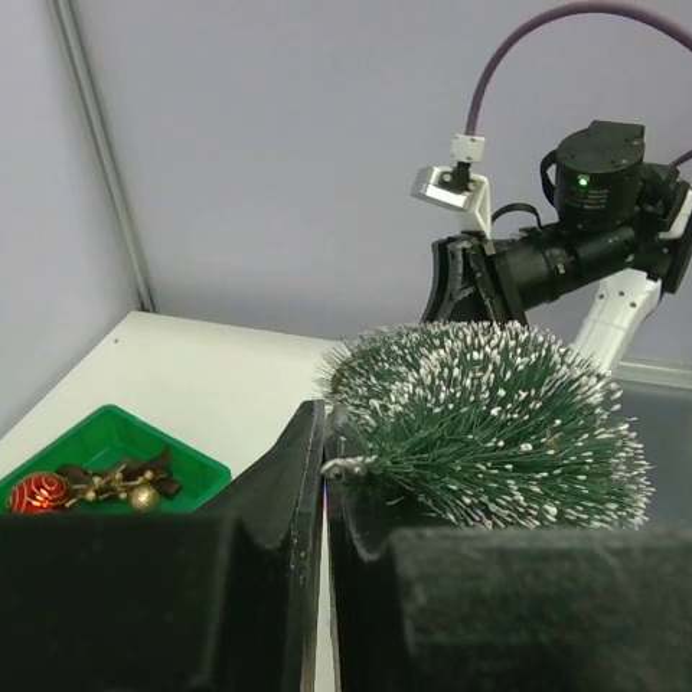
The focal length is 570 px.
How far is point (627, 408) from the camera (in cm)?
82.7
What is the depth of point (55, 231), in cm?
90.8
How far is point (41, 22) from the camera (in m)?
0.820
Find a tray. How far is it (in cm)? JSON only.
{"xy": [111, 436], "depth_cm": 81.0}
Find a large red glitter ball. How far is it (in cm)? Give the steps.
Location: (43, 490)
Endpoints: (10, 492), (69, 492)
Span in the image = 69 − 10 = 59 px
Physical span ≈ 6.9 cm
Depth = focal length × physical span ÷ span in the image = 570 × 6.9 ÷ 59 = 66.7 cm
